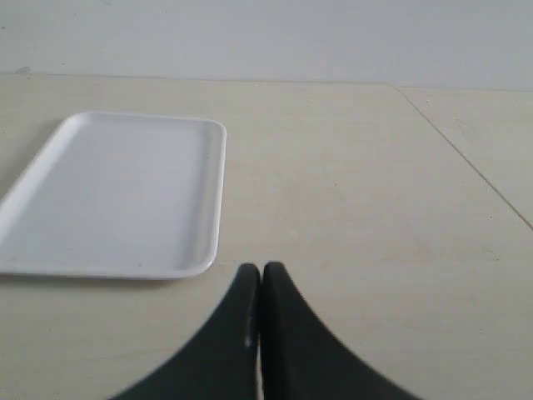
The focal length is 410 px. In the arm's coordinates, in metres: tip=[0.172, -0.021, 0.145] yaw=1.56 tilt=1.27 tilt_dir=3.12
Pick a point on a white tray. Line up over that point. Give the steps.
White tray: at (117, 191)
Going straight down, the gripper lands: below the picture
Offset right in the picture ≈ -0.136 m
Offset up in the picture ≈ 0.250 m
Picture right, in the arm's axes = (cos(yaw), sin(yaw)) = (cos(1.56), sin(1.56)) = (0.011, 1.000)
Picture up, in the arm's axes = (-sin(yaw), cos(yaw)) = (-1.000, 0.011)
Move = offset right · picture right + offset up · picture up = -0.136 · (0.011, 1.000) + 0.250 · (-1.000, 0.011) = (-0.251, -0.133) m
Goal = tip + move = (0.172, -0.021) + (-0.251, -0.133) = (-0.079, -0.154) m
Length of the move = √((-0.251)² + (-0.133)²) = 0.284 m
Lined up before moving (within 0.02 m)? 0.284 ≥ 0.02, so no
